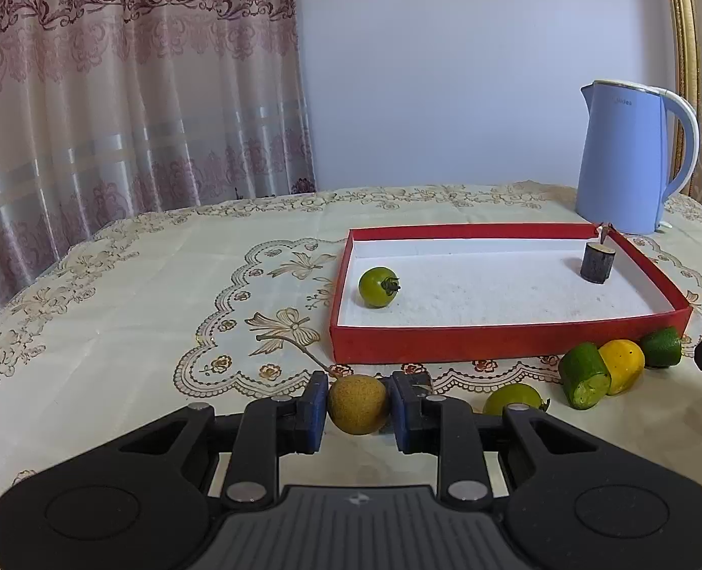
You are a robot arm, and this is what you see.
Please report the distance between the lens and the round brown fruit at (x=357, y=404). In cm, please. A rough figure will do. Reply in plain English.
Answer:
About 12 cm from the camera.
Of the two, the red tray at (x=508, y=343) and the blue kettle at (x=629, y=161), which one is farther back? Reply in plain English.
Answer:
The blue kettle, I'd say.
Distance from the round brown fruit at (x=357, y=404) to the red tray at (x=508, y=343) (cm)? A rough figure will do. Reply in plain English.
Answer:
Straight line: 16 cm.
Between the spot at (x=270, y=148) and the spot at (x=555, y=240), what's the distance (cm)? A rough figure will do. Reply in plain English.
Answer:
It comes to 109 cm.
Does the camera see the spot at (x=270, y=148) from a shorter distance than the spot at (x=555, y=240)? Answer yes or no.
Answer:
no
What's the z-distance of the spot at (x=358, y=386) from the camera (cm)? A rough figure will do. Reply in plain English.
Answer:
Close to 13 cm.
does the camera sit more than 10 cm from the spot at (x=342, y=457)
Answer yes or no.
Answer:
yes
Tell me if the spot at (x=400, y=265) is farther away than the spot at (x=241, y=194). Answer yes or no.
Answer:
no
